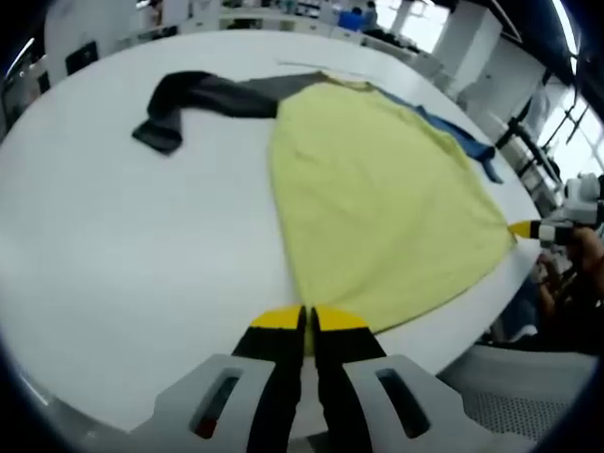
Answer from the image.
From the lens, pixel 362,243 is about 16.3 centimeters away.
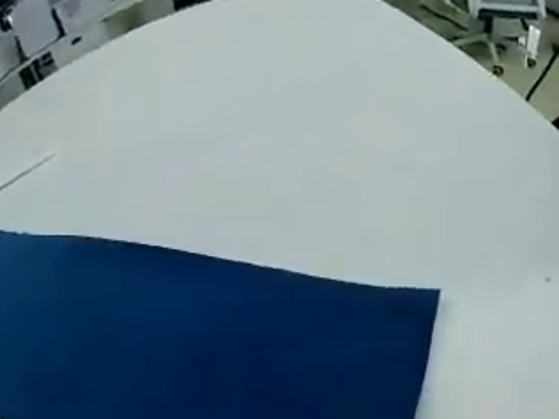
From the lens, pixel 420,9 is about 288.9 centimeters away.
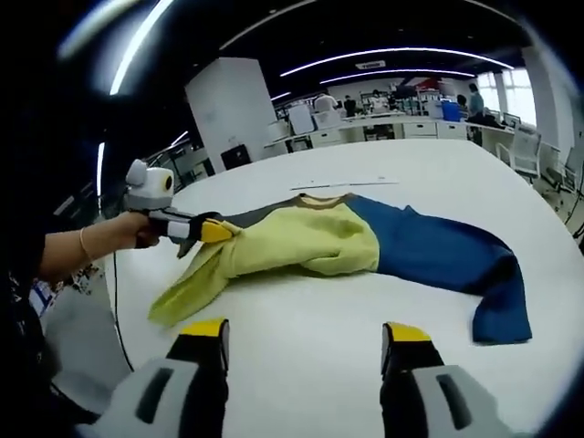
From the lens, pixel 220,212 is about 57.9 centimeters away.
